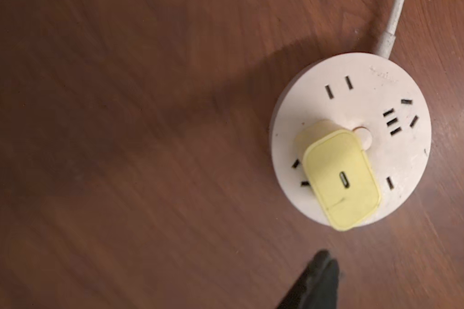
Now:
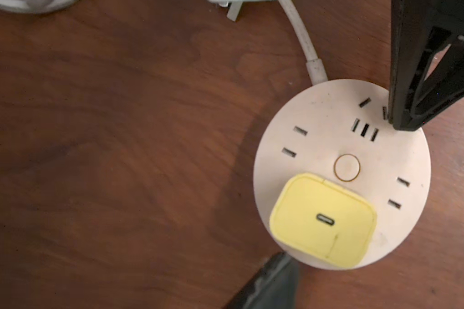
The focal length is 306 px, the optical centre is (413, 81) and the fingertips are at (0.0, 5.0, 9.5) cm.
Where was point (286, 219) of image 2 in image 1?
[316, 160]
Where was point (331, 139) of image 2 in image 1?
[365, 108]
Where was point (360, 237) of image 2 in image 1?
[358, 213]
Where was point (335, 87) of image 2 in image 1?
[395, 72]
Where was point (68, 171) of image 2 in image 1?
out of view
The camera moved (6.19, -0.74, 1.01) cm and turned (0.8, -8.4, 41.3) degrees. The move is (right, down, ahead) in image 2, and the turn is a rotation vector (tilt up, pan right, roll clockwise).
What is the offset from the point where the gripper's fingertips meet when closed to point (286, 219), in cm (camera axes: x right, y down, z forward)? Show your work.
In image 1: (316, 160)
Lens distortion: small
Corrected for the turn = (316, 160) rotated by (-0.8, 8.4, -41.3) degrees = (435, 191)
Shift in x = 435 − 286 = 149 px
Pixels from centre = 435 − 413 = 22 px
Depth = (focal length × move right − pixels from centre × move ahead) / shift = (306 × 6.19 − 22 × 1.01) / 149 = (1894.14 − 22.22) / 149 = 1871.92 / 149 = 12.6 cm
Right of the camera ≈ -5.2 cm
Down from the camera ≈ 5.3 cm
Offset = (right, down, depth) − fingertips = (-5.2, 5.3, 12.6) − (0.0, 5.0, 9.5) = (-5.2, 0.3, 3.1) cm
Between the fingers? no
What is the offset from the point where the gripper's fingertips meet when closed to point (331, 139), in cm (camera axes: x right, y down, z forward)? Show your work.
In image 1: (365, 108)
Lens distortion: small
Corrected for the turn = (365, 108) rotated by (-0.8, 8.4, -41.3) degrees = (437, 121)
Shift in x = 437 − 331 = 106 px
Pixels from centre = 437 − 413 = 24 px
Depth = (focal length × move right − pixels from centre × move ahead) / shift = (306 × 6.19 − 24 × 1.01) / 106 = (1894.14 − 24.24) / 106 = 1869.9 / 106 = 17.6 cm
Right of the camera ≈ -4.7 cm
Down from the camera ≈ 3.1 cm
Offset = (right, down, depth) − fingertips = (-4.7, 3.1, 17.6) − (0.0, 5.0, 9.5) = (-4.7, -1.9, 8.1) cm
Between the fingers? no
